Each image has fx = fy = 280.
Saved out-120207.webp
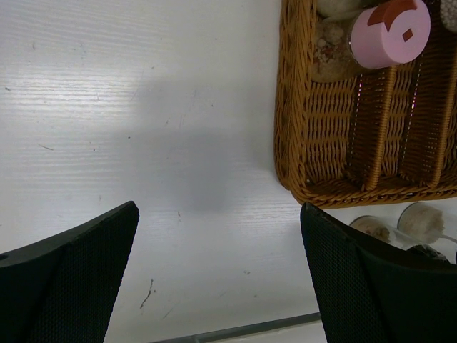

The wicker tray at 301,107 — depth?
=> Approximately 10.1 inches.
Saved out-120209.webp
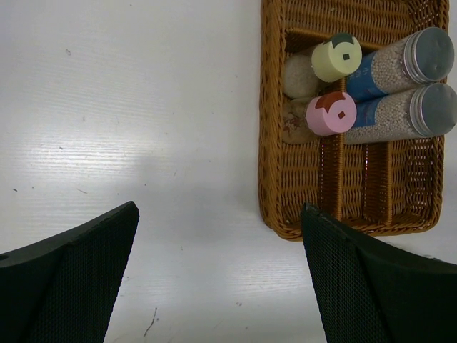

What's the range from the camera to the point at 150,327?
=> Approximately 14.7 inches.
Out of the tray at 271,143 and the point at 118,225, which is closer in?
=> The point at 118,225.
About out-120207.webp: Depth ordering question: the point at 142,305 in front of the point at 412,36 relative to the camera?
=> No.
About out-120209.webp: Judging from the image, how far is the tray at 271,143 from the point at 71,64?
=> Approximately 10.3 inches.
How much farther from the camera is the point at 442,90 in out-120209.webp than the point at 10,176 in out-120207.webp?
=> 1.6 inches.
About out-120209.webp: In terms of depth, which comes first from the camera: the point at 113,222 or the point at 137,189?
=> The point at 113,222.
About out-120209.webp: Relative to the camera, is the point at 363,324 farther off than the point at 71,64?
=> No.
